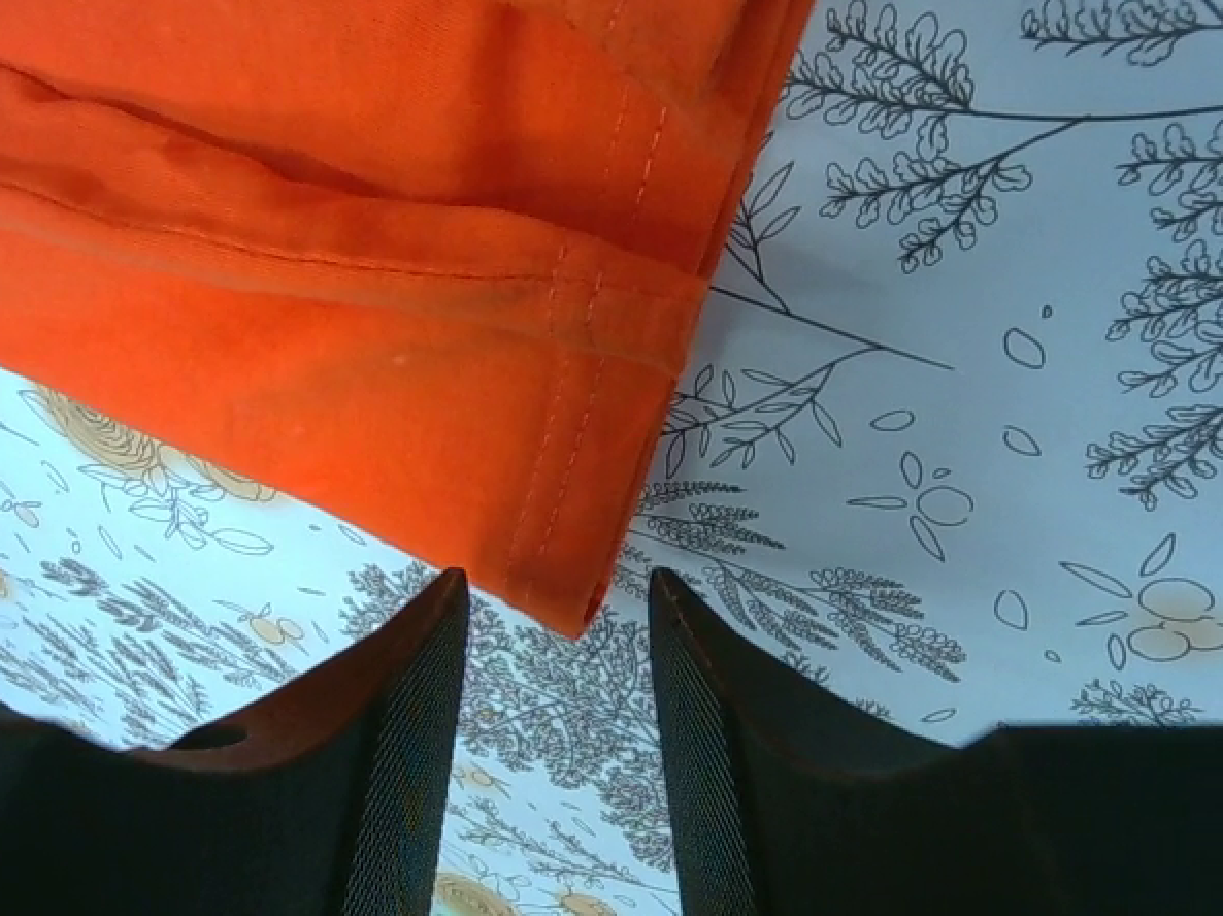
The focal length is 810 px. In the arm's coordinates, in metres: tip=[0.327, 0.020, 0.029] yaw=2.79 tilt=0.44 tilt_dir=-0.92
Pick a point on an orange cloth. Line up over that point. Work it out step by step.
Orange cloth: at (372, 238)
Where the gripper would land: (559, 578)
Gap right in the image ~ -0.025 m
Gap up in the image ~ 0.063 m
Image right, in the arm's axes = (cos(yaw), sin(yaw)) = (cos(2.79), sin(2.79)) = (-0.939, 0.344)
Image up, in the arm's axes = (-sin(yaw), cos(yaw)) = (-0.344, -0.939)
Move = gap right * image right + gap up * image up = -0.025 * (-0.939, 0.344) + 0.063 * (-0.344, -0.939) = (0.002, -0.068) m
New position = tip + move = (0.327, 0.020) + (0.002, -0.068) = (0.329, -0.048) m
Length of the move = sqrt(0.002**2 + (-0.068)**2) = 0.068 m
Lined up before moving (within 0.02 m)? 0.068 >= 0.02, so no
